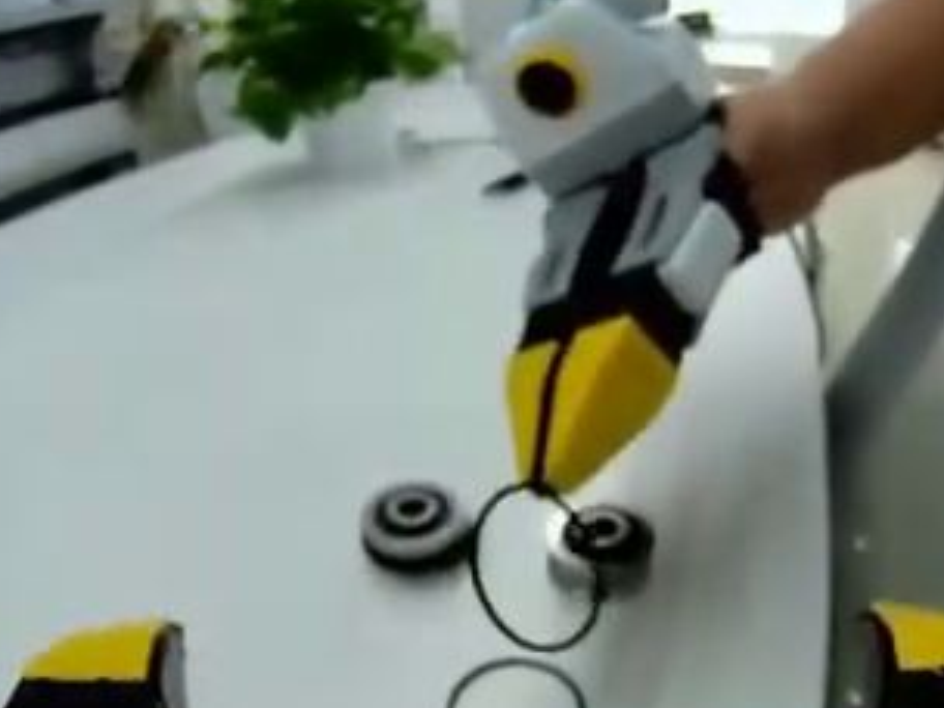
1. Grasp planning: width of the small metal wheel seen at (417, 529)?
4.4 cm.
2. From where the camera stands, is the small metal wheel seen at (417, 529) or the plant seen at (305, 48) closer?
The small metal wheel.
